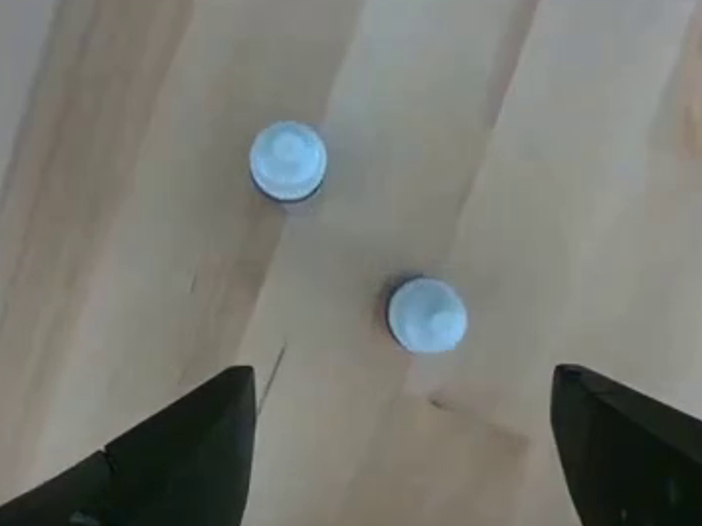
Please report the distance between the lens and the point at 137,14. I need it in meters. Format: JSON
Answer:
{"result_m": 0.177}
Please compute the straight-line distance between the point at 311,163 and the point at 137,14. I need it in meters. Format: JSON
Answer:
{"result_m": 0.076}
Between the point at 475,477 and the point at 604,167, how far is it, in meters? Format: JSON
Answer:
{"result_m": 0.098}
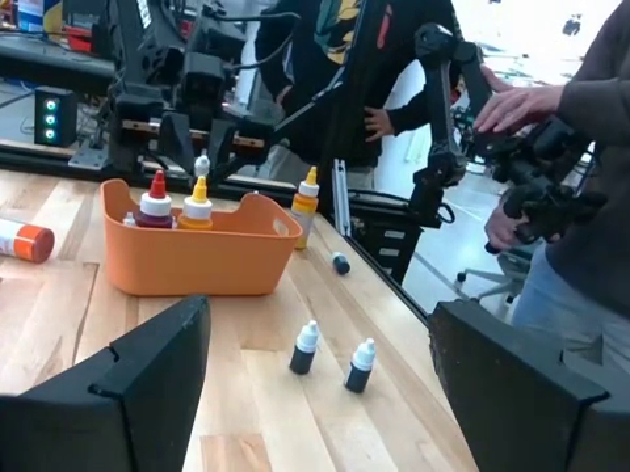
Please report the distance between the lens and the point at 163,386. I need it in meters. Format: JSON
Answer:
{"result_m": 0.071}
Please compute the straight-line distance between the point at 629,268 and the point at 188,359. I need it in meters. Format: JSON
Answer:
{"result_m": 0.674}
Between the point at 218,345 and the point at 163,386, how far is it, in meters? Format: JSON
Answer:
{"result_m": 0.332}
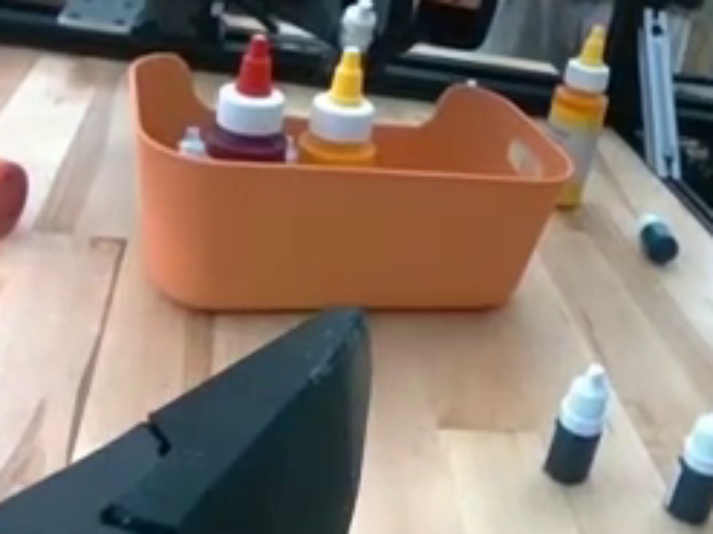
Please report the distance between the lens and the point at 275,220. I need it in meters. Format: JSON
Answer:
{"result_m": 0.428}
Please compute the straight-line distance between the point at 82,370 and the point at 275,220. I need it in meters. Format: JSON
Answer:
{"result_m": 0.098}
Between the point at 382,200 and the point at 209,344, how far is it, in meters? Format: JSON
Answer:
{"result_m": 0.101}
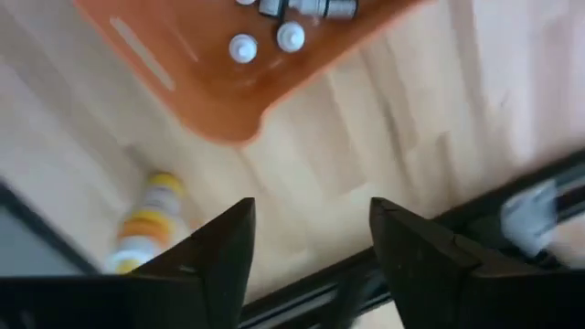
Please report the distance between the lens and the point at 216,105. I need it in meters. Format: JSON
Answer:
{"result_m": 0.219}
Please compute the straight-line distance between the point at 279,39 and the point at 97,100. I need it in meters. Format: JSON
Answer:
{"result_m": 0.147}
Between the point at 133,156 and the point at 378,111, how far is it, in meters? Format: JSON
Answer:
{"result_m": 0.215}
